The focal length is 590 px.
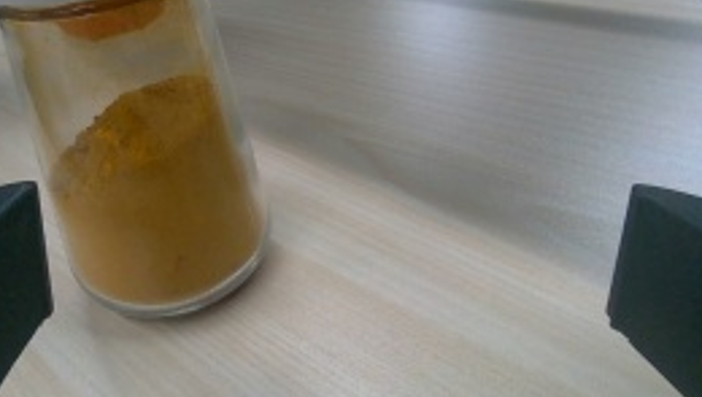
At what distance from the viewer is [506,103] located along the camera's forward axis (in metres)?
0.31

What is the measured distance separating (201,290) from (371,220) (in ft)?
0.25

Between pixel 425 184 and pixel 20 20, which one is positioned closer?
pixel 20 20

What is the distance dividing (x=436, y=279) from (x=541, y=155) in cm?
9.3

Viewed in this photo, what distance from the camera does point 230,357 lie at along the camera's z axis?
7.41 inches

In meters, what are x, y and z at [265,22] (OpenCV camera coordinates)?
(-0.066, -0.136, 0.442)

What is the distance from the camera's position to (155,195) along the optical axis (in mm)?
173

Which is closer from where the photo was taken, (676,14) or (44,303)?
(44,303)

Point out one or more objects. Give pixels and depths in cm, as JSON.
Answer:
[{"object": "spice bottle", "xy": [128, 120], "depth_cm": 16.0}]

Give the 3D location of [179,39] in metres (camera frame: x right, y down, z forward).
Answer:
(-0.048, -0.045, 0.159)

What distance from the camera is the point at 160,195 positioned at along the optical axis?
0.17 metres

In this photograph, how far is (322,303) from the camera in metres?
0.21

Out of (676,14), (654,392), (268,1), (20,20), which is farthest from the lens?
(268,1)

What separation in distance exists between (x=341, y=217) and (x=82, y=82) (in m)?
0.12

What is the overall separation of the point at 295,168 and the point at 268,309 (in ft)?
0.29

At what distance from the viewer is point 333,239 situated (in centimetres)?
23.3

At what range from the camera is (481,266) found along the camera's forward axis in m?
0.22

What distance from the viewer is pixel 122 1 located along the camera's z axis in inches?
5.63
